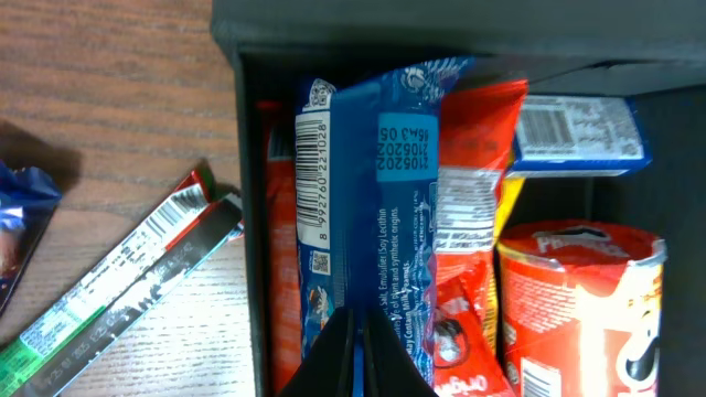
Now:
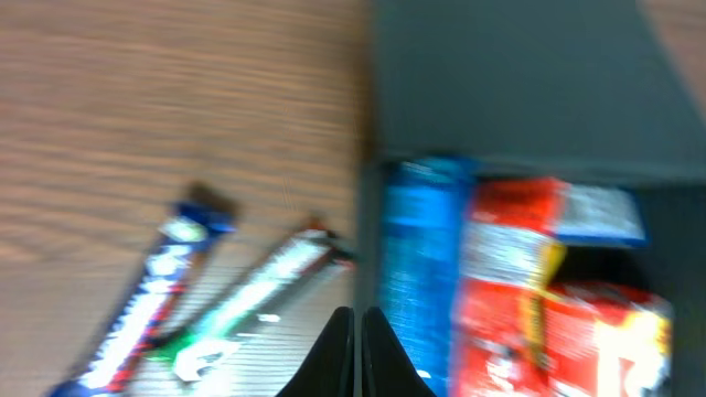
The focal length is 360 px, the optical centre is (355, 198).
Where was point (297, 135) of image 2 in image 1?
[150, 42]
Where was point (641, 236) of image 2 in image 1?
[639, 155]
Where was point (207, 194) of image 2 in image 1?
[24, 141]
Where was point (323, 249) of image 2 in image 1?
[204, 209]
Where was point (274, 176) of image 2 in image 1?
[123, 109]
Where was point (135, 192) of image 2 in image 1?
out of view
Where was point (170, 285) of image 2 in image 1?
out of view
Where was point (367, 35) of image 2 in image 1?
out of view
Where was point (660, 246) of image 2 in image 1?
[664, 170]
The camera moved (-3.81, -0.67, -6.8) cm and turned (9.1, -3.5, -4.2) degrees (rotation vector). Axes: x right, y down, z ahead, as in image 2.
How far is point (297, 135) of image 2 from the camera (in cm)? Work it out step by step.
Same point in image 1: (150, 42)
Lens distortion: small
Corrected for the turn = (150, 42) rotated by (-9.1, 3.5, 4.2) degrees = (197, 97)
Disparity in x = 197 - 297 = -100 px
Pixels from centre = 197 - 355 = -158 px
Depth = (focal length × move right - pixels from centre × move ahead) / disparity = (360 × (-3.81) - (-158) × (-6.8)) / (-100) = (-1371.6 - 1074.4) / (-100) = -2446 / (-100) = 24.5 cm
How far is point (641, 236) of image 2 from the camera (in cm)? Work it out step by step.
Same point in image 1: (639, 155)
Lens distortion: small
Corrected for the turn = (639, 155) rotated by (-9.1, 3.5, 4.2) degrees = (676, 234)
Disparity in x = 676 - 641 = 35 px
Pixels from centre = 676 - 355 = 321 px
Depth = (focal length × move right - pixels from centre × move ahead) / disparity = (360 × (-3.81) - 321 × (-6.8)) / 35 = (-1371.6 - (-2182.8)) / 35 = 811.2 / 35 = 23.2 cm
